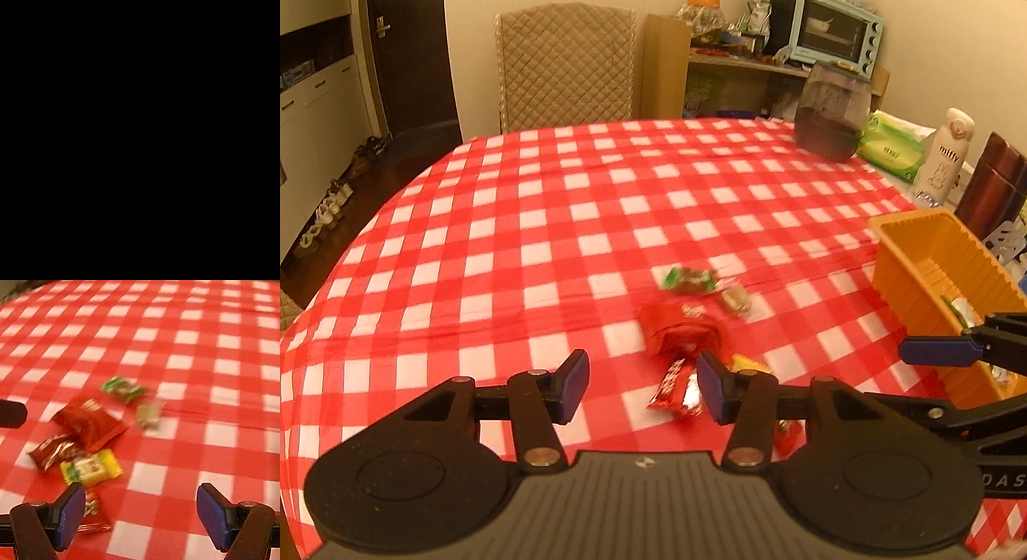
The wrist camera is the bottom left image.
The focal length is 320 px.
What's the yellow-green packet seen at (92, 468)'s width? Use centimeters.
2.4 centimeters
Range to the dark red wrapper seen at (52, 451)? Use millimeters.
266 millimeters
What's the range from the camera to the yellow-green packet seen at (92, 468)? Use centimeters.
25.4 centimeters
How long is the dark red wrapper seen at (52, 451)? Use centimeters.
4.2 centimeters
